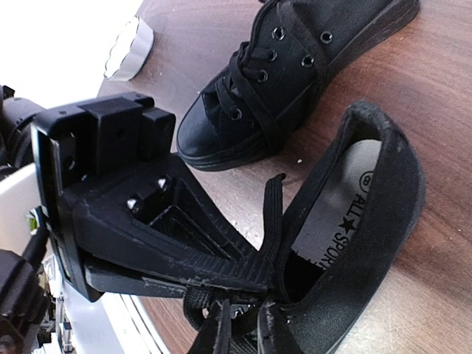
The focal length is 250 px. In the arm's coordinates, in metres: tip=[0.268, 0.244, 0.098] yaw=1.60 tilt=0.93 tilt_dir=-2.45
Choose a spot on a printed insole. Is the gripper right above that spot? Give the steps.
Printed insole: at (327, 231)
Spot straight below the gripper: (244, 308)
Error right in the picture ≈ 0.017 m
Error up in the picture ≈ 0.032 m
Picture right, in the arm's axes = (cos(yaw), sin(yaw)) = (cos(1.60), sin(1.60)) = (-0.029, 1.000)
Picture up, in the arm's axes = (-sin(yaw), cos(yaw)) = (-1.000, -0.029)
Move = error right · picture right + error up · picture up = 0.017 · (-0.029, 1.000) + 0.032 · (-1.000, -0.029) = (-0.032, 0.016) m
Goal = tip + move = (0.268, 0.244) + (-0.032, 0.016) = (0.236, 0.260) m
Distance to move = √((-0.032)² + 0.016²) = 0.036 m
Lined up (within 0.02 m)? 0.036 ≥ 0.02, so no
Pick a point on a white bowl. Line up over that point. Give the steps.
White bowl: at (130, 51)
Spot straight below the gripper: (244, 308)
Error right in the picture ≈ -0.270 m
Error up in the picture ≈ 0.341 m
Picture right, in the arm's axes = (cos(yaw), sin(yaw)) = (cos(1.60), sin(1.60)) = (-0.029, 1.000)
Picture up, in the arm's axes = (-sin(yaw), cos(yaw)) = (-1.000, -0.029)
Move = error right · picture right + error up · picture up = -0.270 · (-0.029, 1.000) + 0.341 · (-1.000, -0.029) = (-0.333, -0.280) m
Goal = tip + move = (0.268, 0.244) + (-0.333, -0.280) = (-0.065, -0.036) m
Distance to move = √((-0.333)² + (-0.280)²) = 0.435 m
Lined up before moving (within 0.02 m)? 0.435 ≥ 0.02, so no
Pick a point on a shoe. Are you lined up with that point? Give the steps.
Shoe: at (241, 119)
Spot straight below the gripper: (244, 308)
Error right in the picture ≈ -0.033 m
Error up in the picture ≈ 0.112 m
Picture right, in the arm's axes = (cos(yaw), sin(yaw)) = (cos(1.60), sin(1.60)) = (-0.029, 1.000)
Picture up, in the arm's axes = (-sin(yaw), cos(yaw)) = (-1.000, -0.029)
Move = error right · picture right + error up · picture up = -0.033 · (-0.029, 1.000) + 0.112 · (-1.000, -0.029) = (-0.111, -0.036) m
Goal = tip + move = (0.268, 0.244) + (-0.111, -0.036) = (0.157, 0.208) m
Distance to move = √((-0.111)² + (-0.036)²) = 0.117 m
Lined up (within 0.02 m)? 0.117 ≥ 0.02, so no
